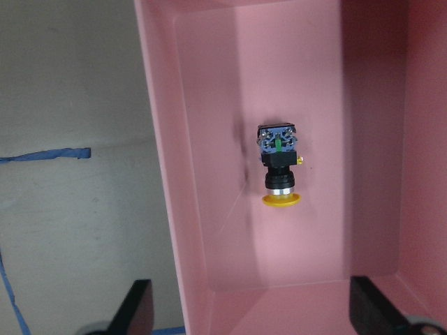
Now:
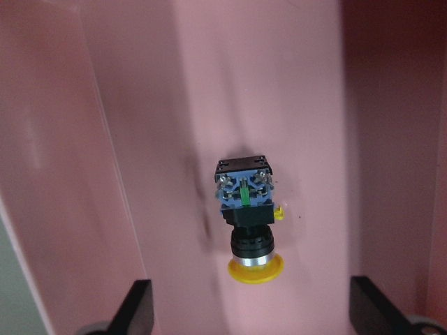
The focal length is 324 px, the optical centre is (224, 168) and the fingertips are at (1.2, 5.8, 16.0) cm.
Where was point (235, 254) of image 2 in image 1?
[268, 187]
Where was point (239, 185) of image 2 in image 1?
[275, 138]
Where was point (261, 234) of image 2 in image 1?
[287, 172]
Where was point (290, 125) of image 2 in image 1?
[307, 103]
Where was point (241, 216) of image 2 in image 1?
[275, 159]
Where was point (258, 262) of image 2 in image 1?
[284, 192]
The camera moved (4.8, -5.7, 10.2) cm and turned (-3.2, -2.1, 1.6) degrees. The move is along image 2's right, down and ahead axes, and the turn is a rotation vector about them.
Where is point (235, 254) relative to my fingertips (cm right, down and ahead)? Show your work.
Same point in image 1: (268, 187)
Lens distortion: small
With the camera's turn undone = (268, 187) rotated by (3.2, 2.1, -1.6) degrees = (280, 168)
Shift in y = 168 − 254 = -86 px
Pixels from centre = 168 − 168 = 0 px
Depth = (focal length × move down − pixels from centre × move ahead) / shift = (324 × (-5.7) − 0 × 10.2) / (-86) = (-1846.8 − 0) / (-86) = -1846.8 / (-86) = 21.5 cm
Right of the camera = (x − centre x) × depth / focal length = (235 − 224) × 21.5 / 324 = 0.7 cm
Down from the camera = (y − centre y) × depth / focal length = (254 − 168) × 21.5 / 324 = 5.7 cm
From the fingertips = (right, down, depth) − fingertips = (0.7, 5.7, 21.5) − (1.2, 5.8, 16.0) = (-0.5, -0.1, 5.5) cm
Between the fingers? no
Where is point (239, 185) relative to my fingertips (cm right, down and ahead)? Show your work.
Same point in image 1: (275, 138)
Lens distortion: small
With the camera's turn undone = (275, 138) rotated by (3.2, 2.1, -1.6) degrees = (287, 118)
Shift in y = 118 − 185 = -67 px
Pixels from centre = 118 − 168 = -50 px
Depth = (focal length × move down − pixels from centre × move ahead) / shift = (324 × (-5.7) − (-50) × 10.2) / (-67) = (-1846.8 − (-510)) / (-67) = -1336.8 / (-67) = 20.0 cm
Right of the camera = (x − centre x) × depth / focal length = (239 − 224) × 20.0 / 324 = 0.9 cm
Down from the camera = (y − centre y) × depth / focal length = (185 − 168) × 20.0 / 324 = 1.0 cm
From the fingertips = (right, down, depth) − fingertips = (0.9, 1.0, 20.0) − (1.2, 5.8, 16.0) = (-0.3, -4.8, 4.0) cm
Between the fingers? no
